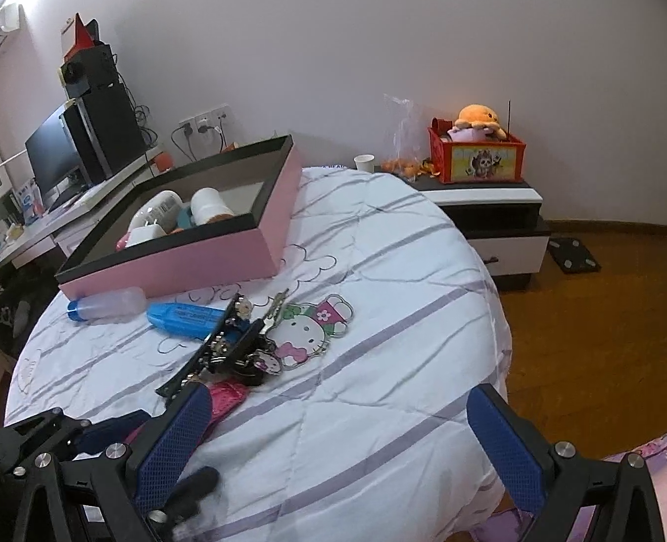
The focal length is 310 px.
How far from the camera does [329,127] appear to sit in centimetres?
110.0

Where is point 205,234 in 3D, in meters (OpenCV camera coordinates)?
(-0.101, -0.030, 0.224)

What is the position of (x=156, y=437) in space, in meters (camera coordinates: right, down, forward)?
(-0.051, 0.046, 0.067)

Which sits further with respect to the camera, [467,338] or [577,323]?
[577,323]

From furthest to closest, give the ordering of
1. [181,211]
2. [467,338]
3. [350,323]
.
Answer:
[181,211], [350,323], [467,338]

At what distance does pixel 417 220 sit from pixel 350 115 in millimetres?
965

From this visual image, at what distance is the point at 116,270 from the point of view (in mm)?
242

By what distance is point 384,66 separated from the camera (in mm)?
920

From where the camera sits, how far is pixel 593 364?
0.731 meters

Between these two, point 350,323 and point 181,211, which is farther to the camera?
point 181,211

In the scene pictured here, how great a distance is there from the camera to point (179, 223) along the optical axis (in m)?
0.316

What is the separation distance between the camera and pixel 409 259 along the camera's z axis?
229 mm

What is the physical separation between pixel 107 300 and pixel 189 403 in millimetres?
243

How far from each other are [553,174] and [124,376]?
1.548 metres

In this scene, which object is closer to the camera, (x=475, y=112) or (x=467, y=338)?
(x=467, y=338)

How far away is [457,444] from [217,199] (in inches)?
11.99

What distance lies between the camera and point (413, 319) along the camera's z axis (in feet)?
0.601

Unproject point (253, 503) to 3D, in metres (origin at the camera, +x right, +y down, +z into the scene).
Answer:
(-0.039, 0.110, 0.110)

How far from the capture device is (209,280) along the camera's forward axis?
25.1 centimetres

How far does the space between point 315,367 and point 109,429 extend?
5.48 inches

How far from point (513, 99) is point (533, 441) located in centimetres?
129.3

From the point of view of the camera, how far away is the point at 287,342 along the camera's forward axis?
0.614ft

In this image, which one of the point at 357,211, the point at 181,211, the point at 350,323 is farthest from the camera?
the point at 181,211
